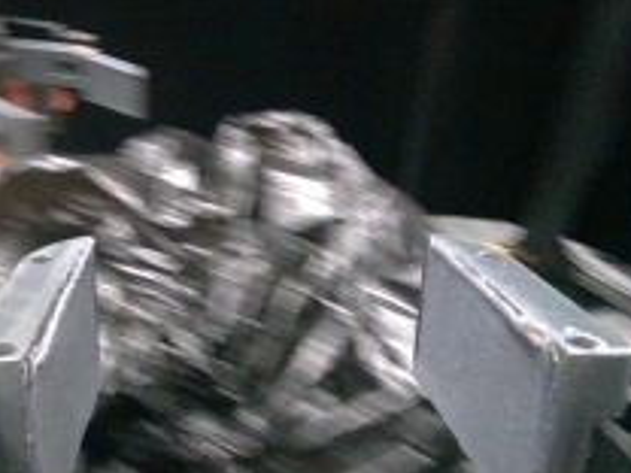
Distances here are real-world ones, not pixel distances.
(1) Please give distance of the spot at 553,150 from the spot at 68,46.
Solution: 5 feet
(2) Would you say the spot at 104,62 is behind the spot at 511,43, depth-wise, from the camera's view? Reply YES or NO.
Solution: NO
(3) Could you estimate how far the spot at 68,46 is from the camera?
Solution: 1 foot
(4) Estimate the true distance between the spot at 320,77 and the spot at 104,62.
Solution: 4 feet
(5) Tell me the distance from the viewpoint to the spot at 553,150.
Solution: 6 feet
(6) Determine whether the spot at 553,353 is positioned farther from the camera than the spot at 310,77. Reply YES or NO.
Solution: NO
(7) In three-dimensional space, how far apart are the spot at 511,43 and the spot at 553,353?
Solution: 5 feet
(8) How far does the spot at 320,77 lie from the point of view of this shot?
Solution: 5 feet
